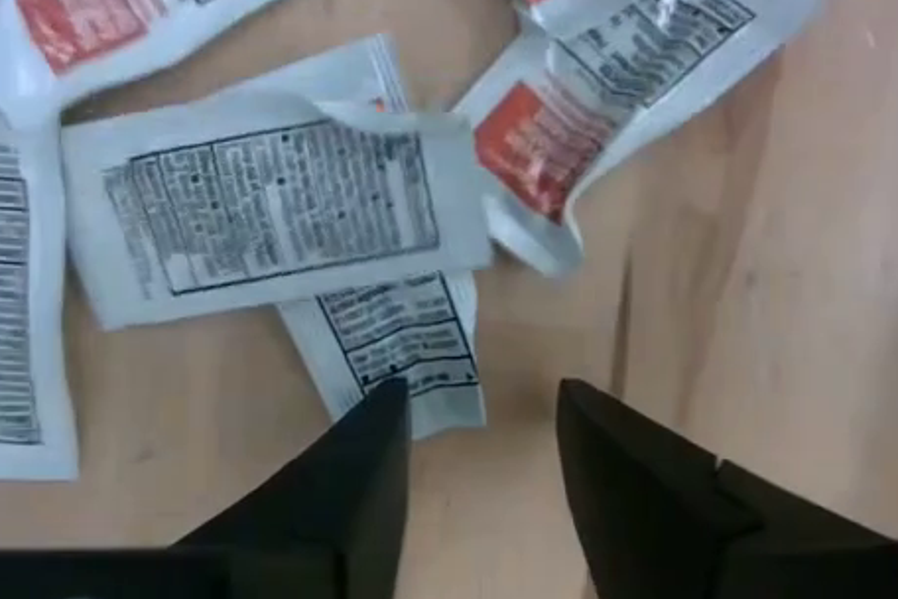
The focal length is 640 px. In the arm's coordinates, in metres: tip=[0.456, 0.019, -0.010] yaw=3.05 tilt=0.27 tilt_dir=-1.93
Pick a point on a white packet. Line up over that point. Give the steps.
White packet: at (390, 339)
Where the gripper would land: (497, 416)
Offset right in the picture ≈ -0.018 m
Offset up in the picture ≈ 0.014 m
Picture right, in the arm's axes = (cos(yaw), sin(yaw)) = (cos(3.05), sin(3.05)) = (-0.996, 0.091)
Picture up, in the arm's axes = (-sin(yaw), cos(yaw)) = (-0.091, -0.996)
Move = offset right × picture right + offset up × picture up = -0.018 × (-0.996, 0.091) + 0.014 × (-0.091, -0.996) = (0.017, -0.016) m
New position = tip + move = (0.456, 0.019) + (0.017, -0.016) = (0.473, 0.003) m
Length of the move = √(0.017² + (-0.016)²) = 0.023 m
Already lined up (within 0.02 m)? 0.023 ≥ 0.02, so no
